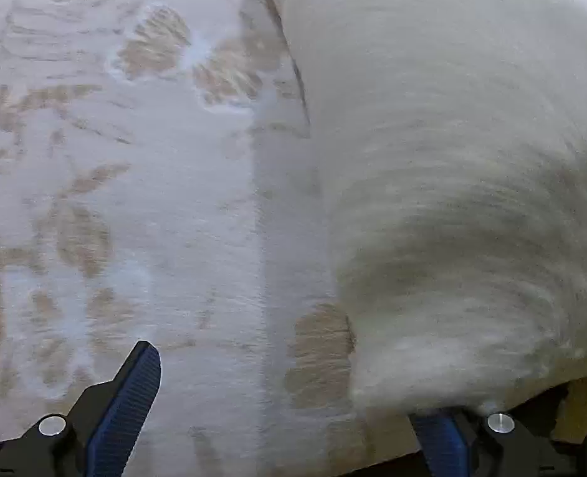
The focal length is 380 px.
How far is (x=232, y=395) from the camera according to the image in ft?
0.439

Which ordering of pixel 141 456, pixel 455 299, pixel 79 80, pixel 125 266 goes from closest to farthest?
pixel 455 299
pixel 141 456
pixel 125 266
pixel 79 80

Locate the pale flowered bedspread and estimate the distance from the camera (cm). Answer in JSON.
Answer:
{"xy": [26, 141], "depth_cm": 15.7}

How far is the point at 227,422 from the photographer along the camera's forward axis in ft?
0.426

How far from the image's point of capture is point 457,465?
0.219 feet

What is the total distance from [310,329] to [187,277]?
5.2 cm

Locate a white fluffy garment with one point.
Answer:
(463,173)

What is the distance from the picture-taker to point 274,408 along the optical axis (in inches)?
5.31

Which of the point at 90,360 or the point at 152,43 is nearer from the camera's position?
the point at 90,360

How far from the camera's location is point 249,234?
0.521 ft

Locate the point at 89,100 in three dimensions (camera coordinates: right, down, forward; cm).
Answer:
(-10.5, -7.3, 17.2)

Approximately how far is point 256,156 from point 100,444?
0.137 meters

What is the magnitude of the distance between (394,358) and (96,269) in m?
0.118

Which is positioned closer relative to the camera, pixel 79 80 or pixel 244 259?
pixel 244 259

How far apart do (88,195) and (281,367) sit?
0.360 feet

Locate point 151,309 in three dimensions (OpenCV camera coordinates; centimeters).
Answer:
(-5.5, 2.7, 14.0)

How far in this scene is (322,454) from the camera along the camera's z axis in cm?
13.2

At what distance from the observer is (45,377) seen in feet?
0.397

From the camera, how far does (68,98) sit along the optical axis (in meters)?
0.171
